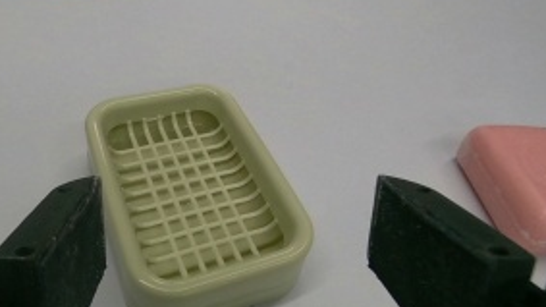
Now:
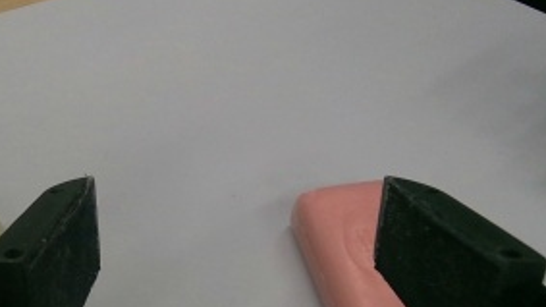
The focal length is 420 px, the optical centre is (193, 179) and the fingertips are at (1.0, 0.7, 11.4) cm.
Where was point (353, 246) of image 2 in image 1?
[527, 168]
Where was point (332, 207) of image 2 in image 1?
[505, 140]
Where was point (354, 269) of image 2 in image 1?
[530, 183]
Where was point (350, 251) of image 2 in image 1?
[525, 171]
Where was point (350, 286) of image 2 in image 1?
[528, 195]
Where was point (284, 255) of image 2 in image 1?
[451, 178]
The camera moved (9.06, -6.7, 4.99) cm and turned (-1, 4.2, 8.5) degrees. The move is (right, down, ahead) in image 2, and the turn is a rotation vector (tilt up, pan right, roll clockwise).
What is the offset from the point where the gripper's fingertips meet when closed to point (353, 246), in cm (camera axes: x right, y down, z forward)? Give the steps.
Match in image 1: (527, 168)
Lens distortion: small
With the camera's turn undone = (527, 168) rotated by (1, -4.2, -8.5) degrees = (475, 117)
Disparity in y = 117 - 246 = -129 px
Pixels from centre = 117 - 179 = -62 px
Depth = (focal length × move down - pixels from centre × move ahead) / disparity = (420 × (-6.7) - (-62) × 4.99) / (-129) = (-2814 - (-309.38)) / (-129) = -2504.62 / (-129) = 19.4 cm
Right of the camera = (x - centre x) × depth / focal length = (353 - 193) × 19.4 / 420 = 7.4 cm
Down from the camera = (y - centre y) × depth / focal length = (246 - 179) × 19.4 / 420 = 3.1 cm
From the fingertips = (right, down, depth) - fingertips = (7.4, 3.1, 19.4) - (1.0, 0.7, 11.4) = (6.4, 2.4, 8.0) cm
If I closed now, would that point be between the fingertips? no
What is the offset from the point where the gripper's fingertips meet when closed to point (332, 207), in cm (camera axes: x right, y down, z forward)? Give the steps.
Match in image 1: (505, 140)
Lens distortion: small
With the camera's turn undone = (505, 140) rotated by (1, -4.2, -8.5) degrees = (451, 93)
Disparity in x = 451 - 332 = 119 px
Pixels from centre = 451 - 193 = 258 px
Depth = (focal length × move right - pixels from centre × move ahead) / disparity = (420 × 9.06 - 258 × 4.99) / 119 = (3805.2 - 1287.42) / 119 = 2517.78 / 119 = 21.2 cm
Right of the camera = (x - centre x) × depth / focal length = (332 - 193) × 21.2 / 420 = 7.0 cm
Down from the camera = (y - centre y) × depth / focal length = (207 - 179) × 21.2 / 420 = 1.4 cm
From the fingertips = (right, down, depth) - fingertips = (7.0, 1.4, 21.2) - (1.0, 0.7, 11.4) = (6.0, 0.7, 9.8) cm
If I closed now, would that point be between the fingertips? no
